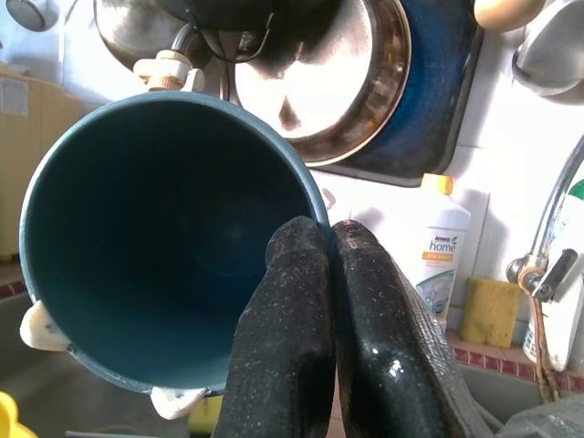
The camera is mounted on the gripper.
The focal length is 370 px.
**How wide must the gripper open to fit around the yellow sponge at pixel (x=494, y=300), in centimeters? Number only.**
6.7

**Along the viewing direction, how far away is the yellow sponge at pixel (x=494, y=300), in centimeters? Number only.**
51.0

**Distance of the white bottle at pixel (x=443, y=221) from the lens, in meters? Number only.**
0.461

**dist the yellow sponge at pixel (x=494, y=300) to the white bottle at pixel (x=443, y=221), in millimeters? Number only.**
154

